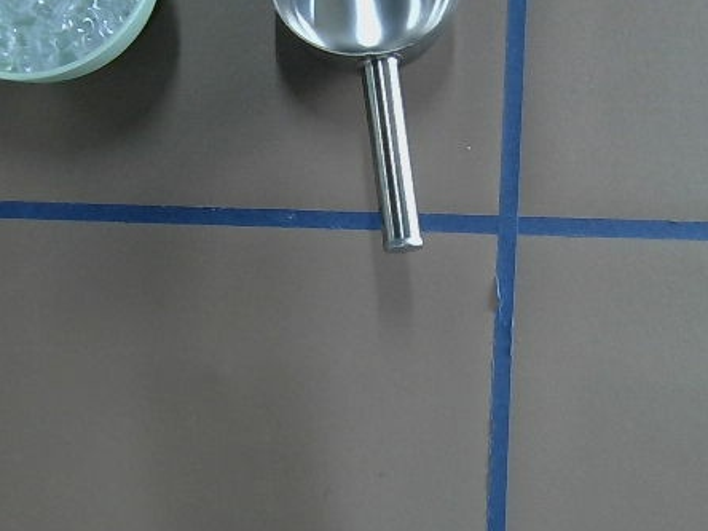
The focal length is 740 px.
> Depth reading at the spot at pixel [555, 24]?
0.406 m
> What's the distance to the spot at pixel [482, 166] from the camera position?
0.404 m
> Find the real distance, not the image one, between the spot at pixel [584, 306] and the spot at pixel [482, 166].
0.093 m
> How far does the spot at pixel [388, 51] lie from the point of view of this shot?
0.354 m
